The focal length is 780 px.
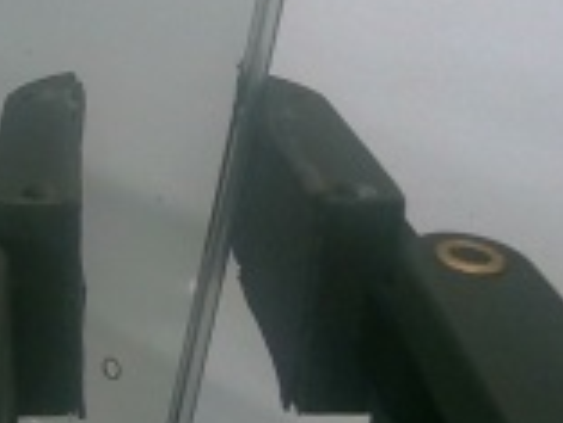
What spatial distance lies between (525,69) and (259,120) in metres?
0.124

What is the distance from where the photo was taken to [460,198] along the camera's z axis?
0.180m

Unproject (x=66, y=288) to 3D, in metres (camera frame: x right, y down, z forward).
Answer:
(-0.020, 0.007, 0.072)

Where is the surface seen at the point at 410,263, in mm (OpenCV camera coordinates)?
(11, 5, 76)

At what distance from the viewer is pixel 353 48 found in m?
0.216

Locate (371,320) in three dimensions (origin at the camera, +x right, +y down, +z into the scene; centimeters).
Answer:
(0.8, 1.1, 8.1)

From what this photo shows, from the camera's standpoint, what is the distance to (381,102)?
20.2 cm

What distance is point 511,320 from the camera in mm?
68

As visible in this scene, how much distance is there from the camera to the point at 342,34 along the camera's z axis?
0.220 meters

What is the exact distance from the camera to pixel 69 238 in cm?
7.1

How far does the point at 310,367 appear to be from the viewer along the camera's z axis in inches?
3.30

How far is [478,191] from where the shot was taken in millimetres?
180

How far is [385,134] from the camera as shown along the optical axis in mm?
194
